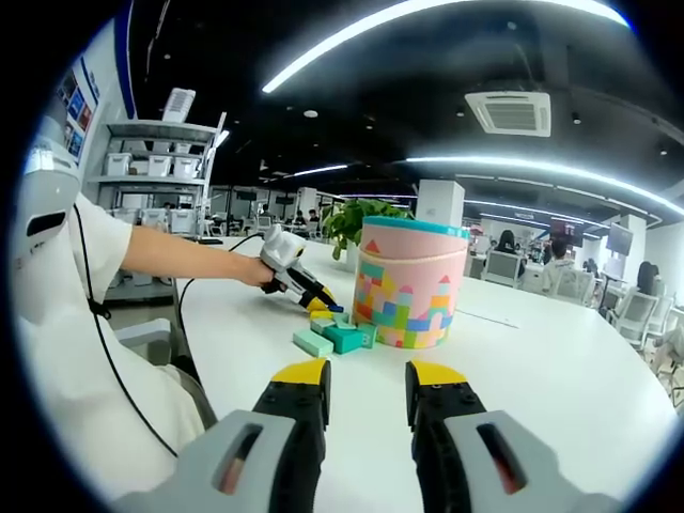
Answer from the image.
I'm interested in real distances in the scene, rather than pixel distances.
[request] how far between point (391,167) and point (471,356)
[reply] 5.26 m
[request] Tell me how far it is between point (425,265) and point (417,138).
[reply] 3.80 m
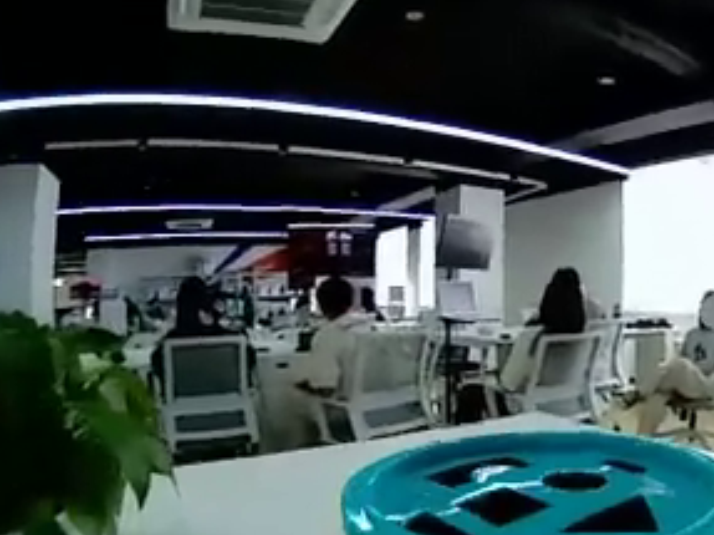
[request] how far between point (563,257) and point (222,347)
[reply] 4.22 m
[request] Tell me how far it is between point (391,389) and point (304,202).
[reply] 4.50 m
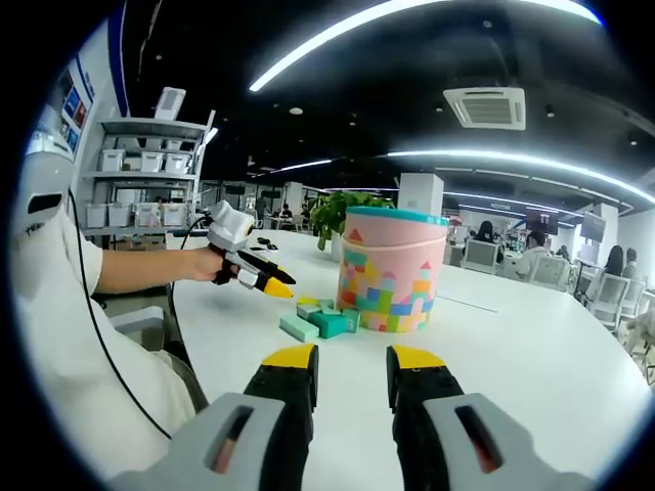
[request] how far between point (454,123) and point (462,214)
[reply] 3.33 m
[request] Tell me how far it is between point (466,324) and point (177,151).
[reply] 2.71 m
